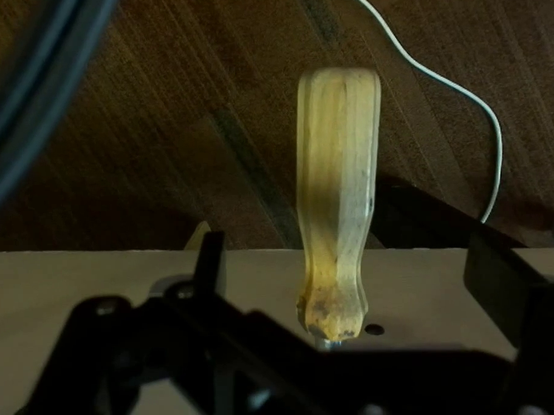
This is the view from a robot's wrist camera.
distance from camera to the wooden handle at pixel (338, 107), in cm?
18.4
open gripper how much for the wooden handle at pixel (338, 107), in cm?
3.4
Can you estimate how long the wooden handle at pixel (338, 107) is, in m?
0.122
